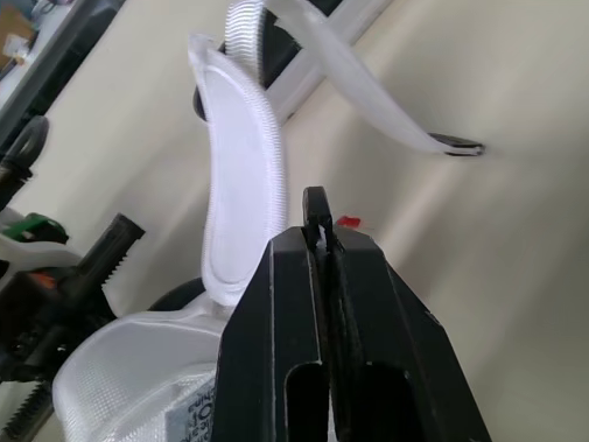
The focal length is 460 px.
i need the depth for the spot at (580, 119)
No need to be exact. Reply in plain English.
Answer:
Its depth is about 168 millimeters.
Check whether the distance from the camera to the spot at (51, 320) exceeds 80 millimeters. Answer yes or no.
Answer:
Yes
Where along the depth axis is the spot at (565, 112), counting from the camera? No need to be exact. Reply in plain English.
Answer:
I'd estimate 172 millimeters.
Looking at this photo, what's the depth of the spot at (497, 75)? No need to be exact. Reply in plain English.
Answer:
Somewhere near 200 millimeters.
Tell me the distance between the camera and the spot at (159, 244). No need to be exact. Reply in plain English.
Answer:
Looks like 296 millimeters.
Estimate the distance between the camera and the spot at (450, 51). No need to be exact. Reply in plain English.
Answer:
Estimated at 226 millimeters.
